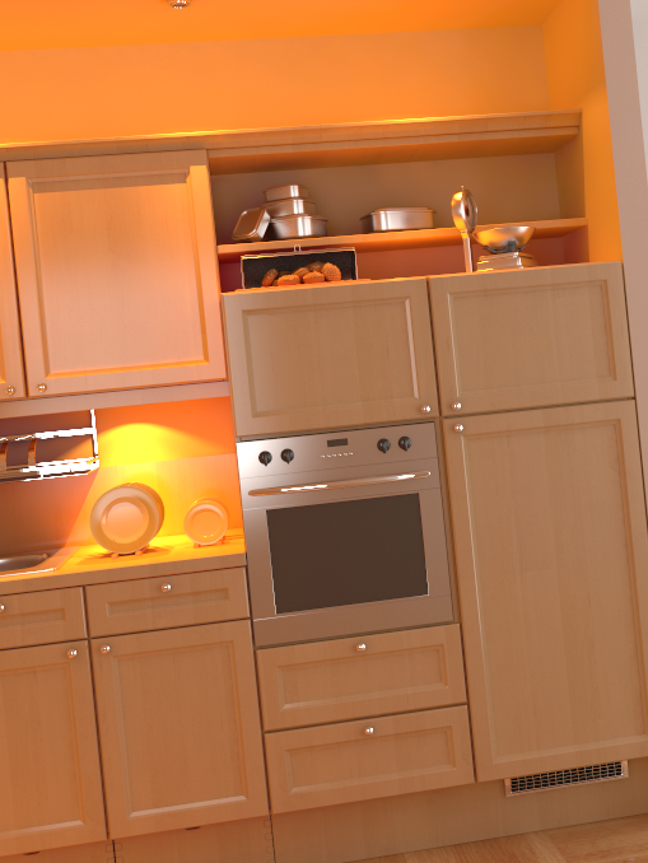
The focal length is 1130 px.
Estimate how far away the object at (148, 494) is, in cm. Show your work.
Edge pixels: (107, 512), (161, 527)
Physical size ≈ 16.7 cm
Apparent size = √((161 - 107)² + (527 - 512)²) = 56 px
Distance = focal length · physical size / apparent size = 1130 · 16.7 / 56 = 337.0 cm
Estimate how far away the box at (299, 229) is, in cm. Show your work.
Edge pixels: (267, 228), (327, 224)
Physical size ≈ 19.7 cm
Apparent size = √((327 - 267)² + (228 - 224)²) = 60 px
Distance = focal length · physical size / apparent size = 1130 · 19.7 / 60 = 371.0 cm
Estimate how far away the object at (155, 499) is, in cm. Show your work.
Edge pixels: (127, 483), (160, 530)
Physical size ≈ 18.1 cm
Apparent size = √((160 - 127)² + (530 - 483)²) = 57 px
Distance = focal length · physical size / apparent size = 1130 · 18.1 / 57 = 358.8 cm
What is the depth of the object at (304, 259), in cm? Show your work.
Edge pixels: (242, 272), (356, 263)
Physical size ≈ 35.2 cm
Apparent size = √((356 - 242)² + (272 - 263)²) = 114 px
Distance = focal length · physical size / apparent size = 1130 · 35.2 / 114 = 348.9 cm
